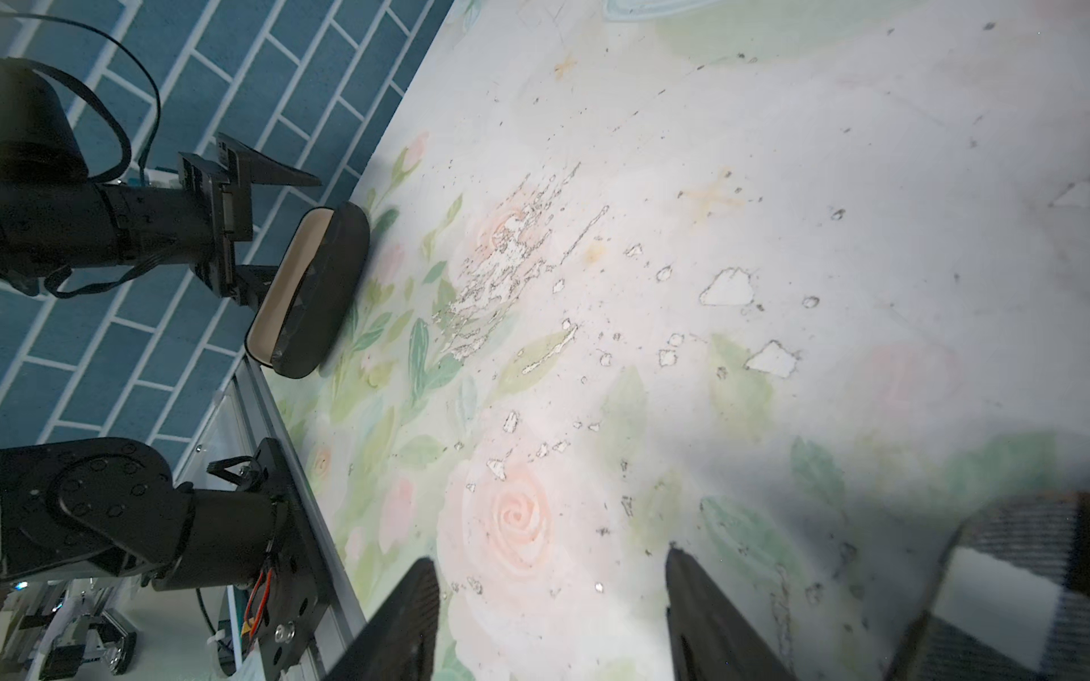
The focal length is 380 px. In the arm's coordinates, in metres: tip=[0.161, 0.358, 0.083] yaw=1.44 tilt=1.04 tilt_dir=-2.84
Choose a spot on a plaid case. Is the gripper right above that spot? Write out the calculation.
Plaid case: pixel (993, 606)
Spot straight below the gripper: (657, 558)
Offset right in the picture ≈ 0.090 m
Offset up in the picture ≈ -0.008 m
Picture right, in the arm's axes = (cos(yaw), sin(yaw)) = (cos(1.44), sin(1.44)) = (0.130, 0.991)
Picture up, in the arm's axes = (-sin(yaw), cos(yaw)) = (-0.991, 0.130)
Move = offset right * picture right + offset up * picture up = 0.090 * (0.130, 0.991) + (-0.008) * (-0.991, 0.130) = (0.020, 0.088) m
Target = tip + move = (0.161, 0.358) + (0.020, 0.088) = (0.181, 0.446) m
Distance to move = sqrt(0.020^2 + 0.088^2) = 0.090 m
Lined up (within 0.02 m)? 0.090 >= 0.02, so no
